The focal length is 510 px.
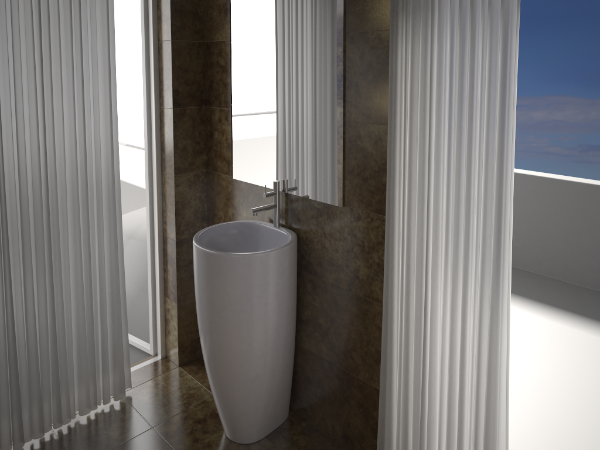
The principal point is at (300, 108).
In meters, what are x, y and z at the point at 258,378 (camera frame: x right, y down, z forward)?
(-0.17, 1.13, 2.11)

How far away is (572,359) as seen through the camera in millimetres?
2901

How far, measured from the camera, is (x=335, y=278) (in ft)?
7.11

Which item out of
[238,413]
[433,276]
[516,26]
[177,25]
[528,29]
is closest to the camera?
[516,26]

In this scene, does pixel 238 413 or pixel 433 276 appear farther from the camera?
pixel 238 413

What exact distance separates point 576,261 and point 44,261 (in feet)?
12.1

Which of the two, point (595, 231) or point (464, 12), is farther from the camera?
point (595, 231)

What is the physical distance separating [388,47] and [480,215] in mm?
676

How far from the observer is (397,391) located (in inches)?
75.3

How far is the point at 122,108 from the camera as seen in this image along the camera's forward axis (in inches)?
116

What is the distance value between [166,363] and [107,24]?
6.15 ft

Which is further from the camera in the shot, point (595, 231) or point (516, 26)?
point (595, 231)

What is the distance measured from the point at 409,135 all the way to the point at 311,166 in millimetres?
561

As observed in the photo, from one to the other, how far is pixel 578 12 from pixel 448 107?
49.7ft

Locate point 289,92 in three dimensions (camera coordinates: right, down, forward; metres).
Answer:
(-0.05, -0.07, 2.29)

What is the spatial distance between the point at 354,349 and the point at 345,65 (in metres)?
1.18

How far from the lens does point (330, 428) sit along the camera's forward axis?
2244 mm

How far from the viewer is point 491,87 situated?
62.7 inches

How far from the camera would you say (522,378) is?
2.72 m

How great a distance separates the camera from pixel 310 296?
2.29 meters

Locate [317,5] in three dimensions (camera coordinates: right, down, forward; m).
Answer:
(0.08, -0.43, 2.14)

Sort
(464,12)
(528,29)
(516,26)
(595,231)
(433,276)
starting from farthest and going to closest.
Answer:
(528,29)
(595,231)
(433,276)
(464,12)
(516,26)

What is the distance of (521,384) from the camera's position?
8.78 ft
